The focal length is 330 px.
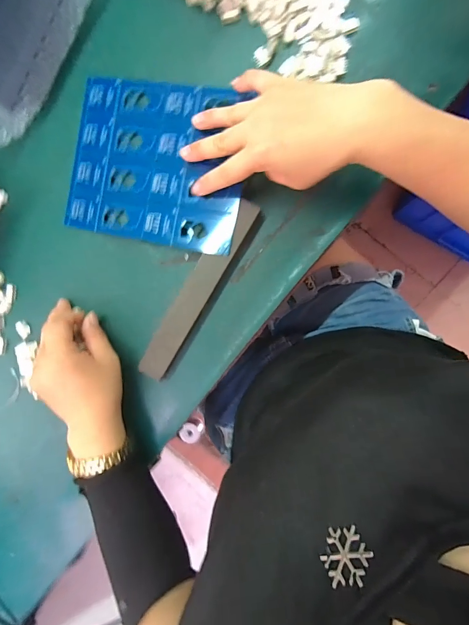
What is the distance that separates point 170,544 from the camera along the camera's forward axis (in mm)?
362

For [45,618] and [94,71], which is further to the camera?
[45,618]

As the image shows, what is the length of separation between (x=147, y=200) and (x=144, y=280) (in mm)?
84

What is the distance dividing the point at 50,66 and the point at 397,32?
1.201 feet

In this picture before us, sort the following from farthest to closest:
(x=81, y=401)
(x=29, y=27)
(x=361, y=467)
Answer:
(x=29, y=27), (x=81, y=401), (x=361, y=467)

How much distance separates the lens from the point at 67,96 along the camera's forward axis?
1.198 feet

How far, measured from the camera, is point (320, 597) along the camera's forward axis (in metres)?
0.161

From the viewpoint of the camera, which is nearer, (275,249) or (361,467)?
(361,467)

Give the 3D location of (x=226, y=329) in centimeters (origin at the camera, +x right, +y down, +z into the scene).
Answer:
(-0.8, 1.8, 34.5)

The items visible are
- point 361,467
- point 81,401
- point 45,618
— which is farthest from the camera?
point 45,618

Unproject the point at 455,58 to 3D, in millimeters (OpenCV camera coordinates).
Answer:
(212, -244, 312)

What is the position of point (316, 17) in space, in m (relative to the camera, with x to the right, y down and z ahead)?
(0.078, -0.281, 0.312)

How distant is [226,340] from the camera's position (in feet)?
1.133

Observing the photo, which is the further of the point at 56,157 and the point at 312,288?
the point at 312,288

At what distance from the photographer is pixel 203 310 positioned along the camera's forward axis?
0.343 meters

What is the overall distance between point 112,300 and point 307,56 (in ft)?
1.047

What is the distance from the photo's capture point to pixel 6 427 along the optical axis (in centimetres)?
39.4

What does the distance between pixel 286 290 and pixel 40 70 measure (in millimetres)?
361

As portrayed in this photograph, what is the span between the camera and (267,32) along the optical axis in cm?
32.5

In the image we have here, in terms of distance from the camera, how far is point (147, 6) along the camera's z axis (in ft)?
1.120

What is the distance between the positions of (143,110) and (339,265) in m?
0.316

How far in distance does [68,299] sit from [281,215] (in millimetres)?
253

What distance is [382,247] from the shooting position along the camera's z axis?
112.2 cm
